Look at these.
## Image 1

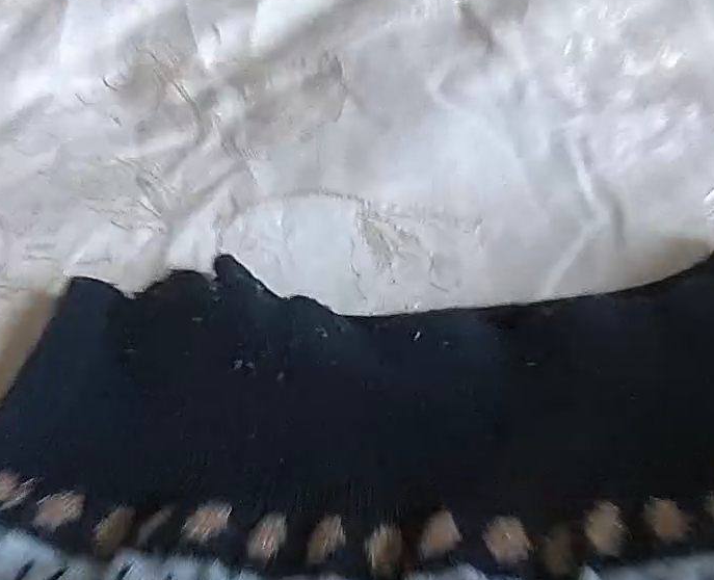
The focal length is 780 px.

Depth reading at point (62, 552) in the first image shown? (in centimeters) 17.3 cm
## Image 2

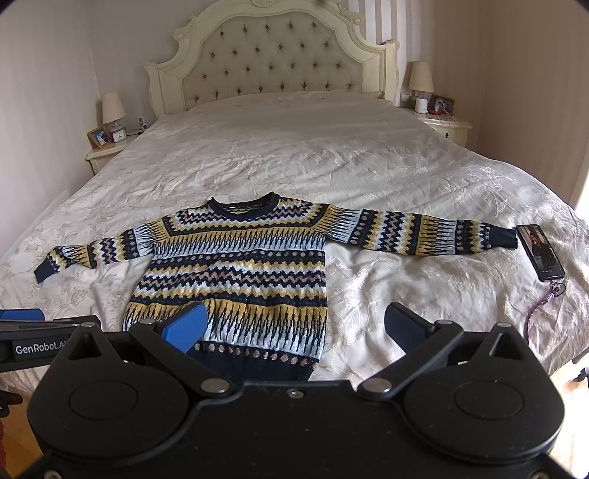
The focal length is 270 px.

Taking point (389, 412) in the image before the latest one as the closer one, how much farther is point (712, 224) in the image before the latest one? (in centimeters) 3.6 cm
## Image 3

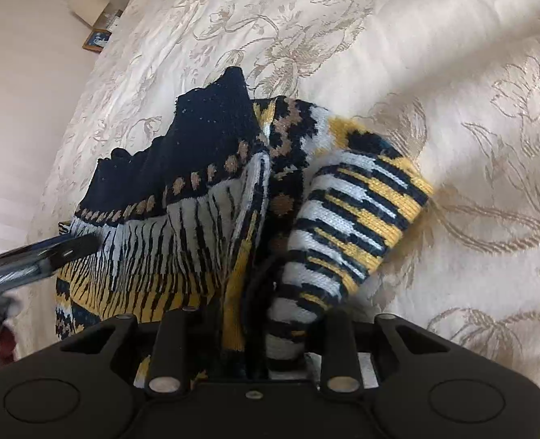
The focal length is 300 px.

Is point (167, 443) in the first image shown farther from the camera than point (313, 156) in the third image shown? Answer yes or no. yes
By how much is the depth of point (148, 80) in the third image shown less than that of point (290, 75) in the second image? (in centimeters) 127.8 cm
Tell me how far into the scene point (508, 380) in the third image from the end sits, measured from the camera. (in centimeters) 19.4 cm
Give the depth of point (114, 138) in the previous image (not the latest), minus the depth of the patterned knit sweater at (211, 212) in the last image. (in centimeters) 145.6 cm
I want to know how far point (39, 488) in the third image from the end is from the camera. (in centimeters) 18.4 cm
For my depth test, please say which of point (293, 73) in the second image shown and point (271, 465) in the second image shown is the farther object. point (293, 73) in the second image shown
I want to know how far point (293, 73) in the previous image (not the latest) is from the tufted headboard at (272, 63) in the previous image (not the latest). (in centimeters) 16.3 cm
